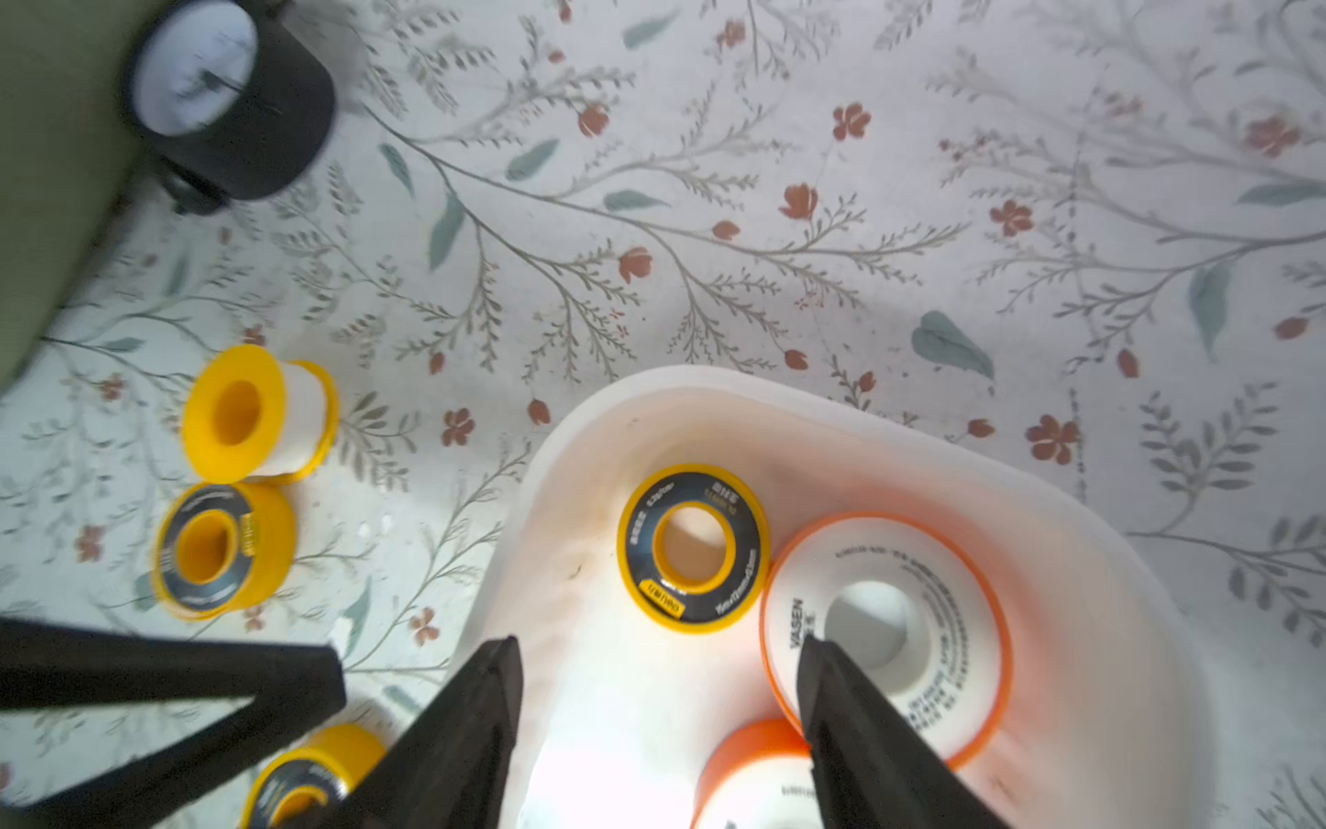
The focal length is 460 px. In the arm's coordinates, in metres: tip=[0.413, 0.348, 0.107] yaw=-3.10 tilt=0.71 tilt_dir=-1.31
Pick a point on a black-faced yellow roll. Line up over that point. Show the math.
Black-faced yellow roll: pixel (223, 557)
Where the gripper would land: (696, 611)
Gap right in the image: about -0.209 m
Gap up in the image: about 0.012 m
Image right, in the arm's axes = (cos(yaw), sin(yaw)) = (cos(-3.10), sin(-3.10)) = (-0.999, -0.042)
Image up, in the arm's axes = (-sin(yaw), cos(yaw)) = (0.042, -0.999)
Move = gap right * image right + gap up * image up = -0.209 * (-0.999, -0.042) + 0.012 * (0.042, -0.999) = (0.209, -0.003) m
New position = tip + move = (0.413, 0.348) + (0.209, -0.003) = (0.622, 0.345) m
Length of the move = sqrt(0.209^2 + (-0.003)^2) = 0.209 m
Lined up before the move (within 0.02 m)? 0.209 >= 0.02, so no
